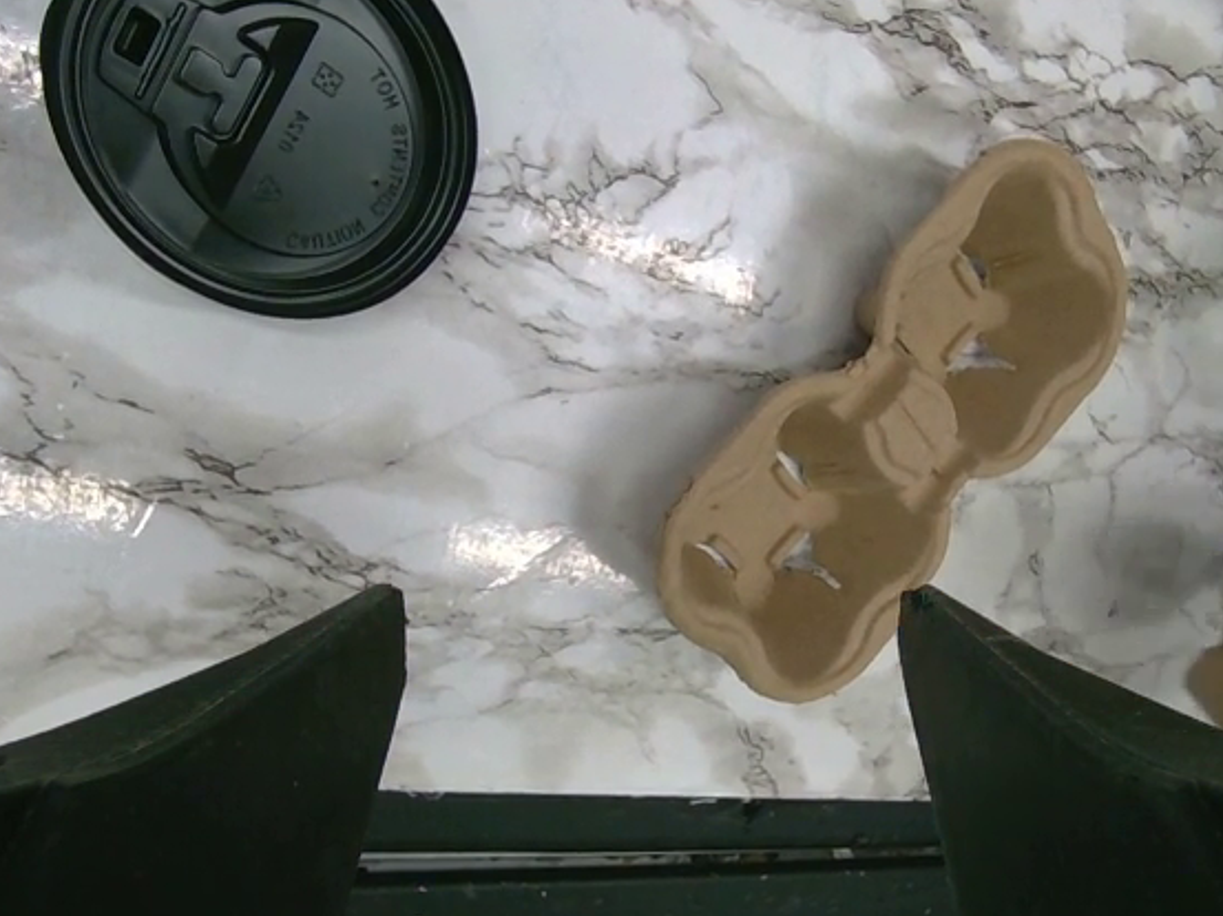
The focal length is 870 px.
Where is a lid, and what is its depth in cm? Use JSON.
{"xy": [264, 118], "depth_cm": 20.7}
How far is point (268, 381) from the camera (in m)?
0.248
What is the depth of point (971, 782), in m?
0.112
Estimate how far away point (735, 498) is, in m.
0.324
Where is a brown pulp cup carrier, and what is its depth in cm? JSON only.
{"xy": [799, 540], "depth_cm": 33.9}
